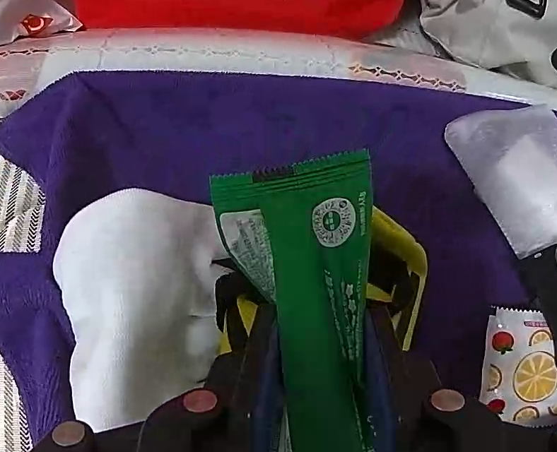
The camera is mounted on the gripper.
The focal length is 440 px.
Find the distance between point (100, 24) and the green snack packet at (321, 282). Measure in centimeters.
They're about 23 centimetres apart.
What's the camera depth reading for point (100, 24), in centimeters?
Looks like 25 centimetres.
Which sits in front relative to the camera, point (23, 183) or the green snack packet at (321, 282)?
The green snack packet at (321, 282) is in front.
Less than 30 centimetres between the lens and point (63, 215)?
yes
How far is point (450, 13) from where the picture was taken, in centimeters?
The camera is 29 centimetres from point (450, 13).
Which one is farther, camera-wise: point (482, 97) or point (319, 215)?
That would be point (482, 97).
